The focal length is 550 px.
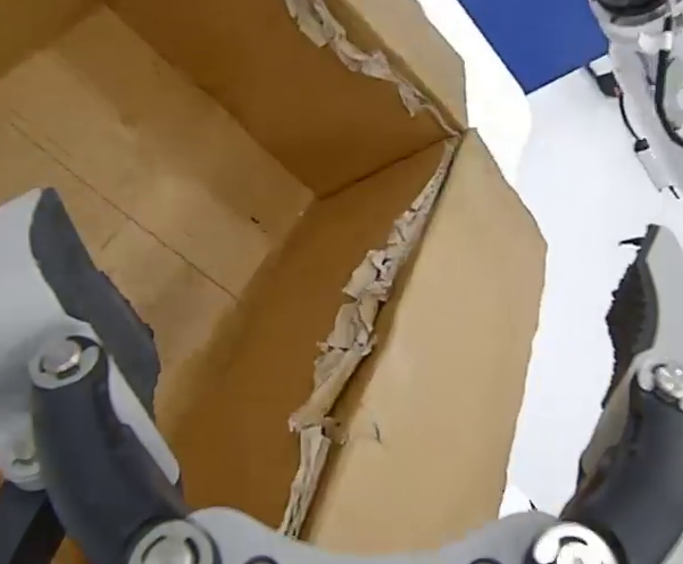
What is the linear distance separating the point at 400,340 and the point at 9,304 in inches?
7.96

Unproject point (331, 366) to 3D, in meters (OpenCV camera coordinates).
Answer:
(-0.005, 0.040, 0.270)

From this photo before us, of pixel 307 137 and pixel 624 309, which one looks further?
pixel 307 137

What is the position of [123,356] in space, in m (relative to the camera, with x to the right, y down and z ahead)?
(-0.035, 0.012, 0.092)

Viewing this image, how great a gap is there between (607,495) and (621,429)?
1.6 centimetres

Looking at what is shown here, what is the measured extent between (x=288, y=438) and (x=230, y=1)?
0.876ft

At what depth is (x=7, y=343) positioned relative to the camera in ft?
0.27

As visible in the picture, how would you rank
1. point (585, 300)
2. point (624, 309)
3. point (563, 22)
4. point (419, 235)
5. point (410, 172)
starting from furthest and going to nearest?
point (585, 300) → point (563, 22) → point (410, 172) → point (419, 235) → point (624, 309)

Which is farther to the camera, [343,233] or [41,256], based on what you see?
[343,233]

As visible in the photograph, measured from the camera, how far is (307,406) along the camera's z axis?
260 mm

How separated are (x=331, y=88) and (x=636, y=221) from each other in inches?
100.25

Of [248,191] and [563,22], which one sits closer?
[248,191]

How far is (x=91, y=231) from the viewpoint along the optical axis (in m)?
0.35

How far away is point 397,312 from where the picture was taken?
0.888 ft

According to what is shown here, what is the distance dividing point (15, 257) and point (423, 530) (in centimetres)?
22.3

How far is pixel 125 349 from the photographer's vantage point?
93mm

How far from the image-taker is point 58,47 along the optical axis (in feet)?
1.14

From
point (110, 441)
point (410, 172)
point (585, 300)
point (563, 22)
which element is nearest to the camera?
point (110, 441)

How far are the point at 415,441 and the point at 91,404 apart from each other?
207mm

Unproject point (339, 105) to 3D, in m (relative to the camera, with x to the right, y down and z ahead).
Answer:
(-0.002, -0.123, 0.370)

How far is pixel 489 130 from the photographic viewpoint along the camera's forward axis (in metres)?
0.64

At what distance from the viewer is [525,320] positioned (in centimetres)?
35.5

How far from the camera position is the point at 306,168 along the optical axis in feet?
1.41
